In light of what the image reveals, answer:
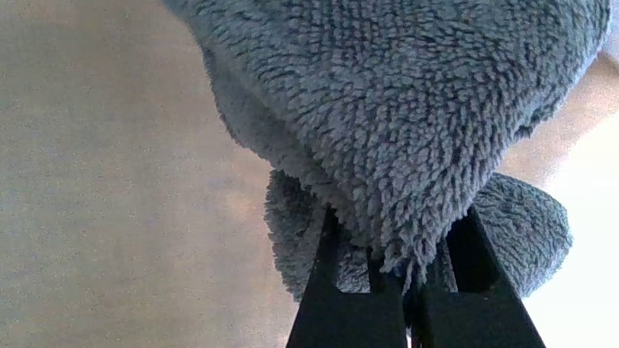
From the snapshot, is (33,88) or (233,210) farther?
(233,210)

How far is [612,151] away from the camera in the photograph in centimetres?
44.6

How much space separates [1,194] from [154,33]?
124mm

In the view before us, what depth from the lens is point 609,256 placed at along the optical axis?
1.718 ft

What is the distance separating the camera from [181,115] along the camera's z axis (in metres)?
0.32

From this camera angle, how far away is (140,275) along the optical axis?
0.34m

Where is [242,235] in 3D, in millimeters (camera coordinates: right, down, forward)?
(-47, 44, 363)

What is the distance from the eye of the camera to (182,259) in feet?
1.14

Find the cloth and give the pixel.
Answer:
(388,59)

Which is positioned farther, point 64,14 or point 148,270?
point 148,270

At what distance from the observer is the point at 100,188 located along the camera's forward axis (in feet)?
1.02

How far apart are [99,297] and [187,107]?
0.449 feet

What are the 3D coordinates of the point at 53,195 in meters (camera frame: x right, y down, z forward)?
(-0.150, 0.013, 0.304)

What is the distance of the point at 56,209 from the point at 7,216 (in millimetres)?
25

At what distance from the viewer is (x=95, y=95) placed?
0.954ft

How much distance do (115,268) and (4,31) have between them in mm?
154

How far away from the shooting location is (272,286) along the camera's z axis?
392mm
